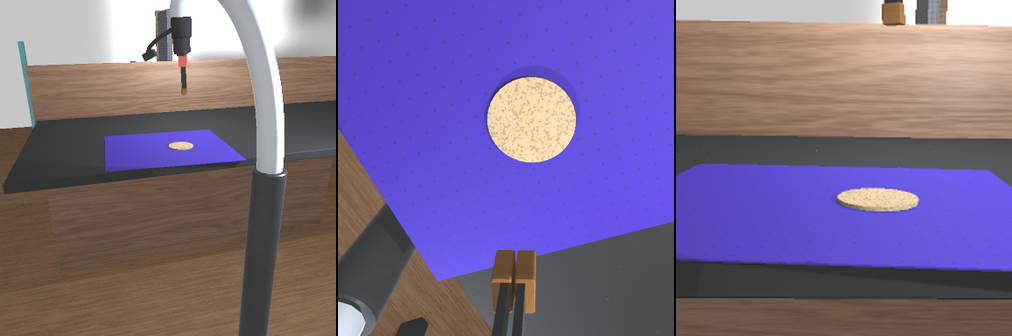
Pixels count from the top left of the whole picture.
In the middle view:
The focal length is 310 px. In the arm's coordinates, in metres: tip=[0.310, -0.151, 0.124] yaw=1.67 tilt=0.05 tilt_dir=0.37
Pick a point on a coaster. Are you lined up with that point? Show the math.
Coaster: at (531, 119)
Where the gripper would land: (527, 134)
Gap right in the picture ≈ 0.004 m
Gap up in the picture ≈ 0.016 m
Picture right, in the arm's axes = (cos(yaw), sin(yaw)) = (cos(1.67), sin(1.67)) = (-0.099, 0.995)
Picture up, in the arm's axes = (-sin(yaw), cos(yaw)) = (-0.995, -0.099)
Move = gap right * picture right + gap up * picture up = 0.004 * (-0.099, 0.995) + 0.016 * (-0.995, -0.099) = (-0.016, 0.002) m
Target = tip + move = (0.310, -0.151) + (-0.016, 0.002) = (0.294, -0.149) m
Distance to move = sqrt((-0.016)^2 + 0.002^2) = 0.016 m
Lined up (within 0.02 m)? 0.016 < 0.02, so yes
